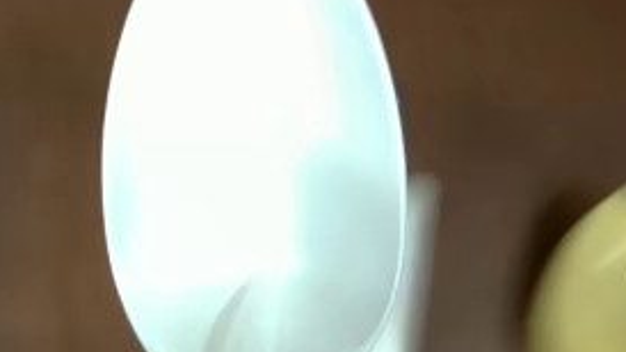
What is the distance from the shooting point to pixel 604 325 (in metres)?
0.169

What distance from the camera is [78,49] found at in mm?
165

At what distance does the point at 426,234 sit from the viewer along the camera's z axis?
0.571ft

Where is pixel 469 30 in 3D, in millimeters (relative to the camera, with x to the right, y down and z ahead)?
(37, -34, 183)

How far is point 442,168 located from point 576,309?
0.043 metres

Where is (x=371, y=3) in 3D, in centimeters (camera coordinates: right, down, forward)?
(1.3, -4.0, 18.0)

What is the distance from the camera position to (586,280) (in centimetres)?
16.9

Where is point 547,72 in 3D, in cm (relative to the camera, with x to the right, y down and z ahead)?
(5.6, -2.5, 18.6)

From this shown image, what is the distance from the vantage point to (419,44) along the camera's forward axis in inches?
7.10

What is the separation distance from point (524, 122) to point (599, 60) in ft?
0.083

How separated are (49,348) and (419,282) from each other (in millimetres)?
84

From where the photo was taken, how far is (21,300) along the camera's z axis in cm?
15.4

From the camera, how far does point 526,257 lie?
0.583 ft

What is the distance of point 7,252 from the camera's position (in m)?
0.155

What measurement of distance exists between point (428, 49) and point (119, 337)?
9.8 cm

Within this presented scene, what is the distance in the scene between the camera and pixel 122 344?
0.157 metres
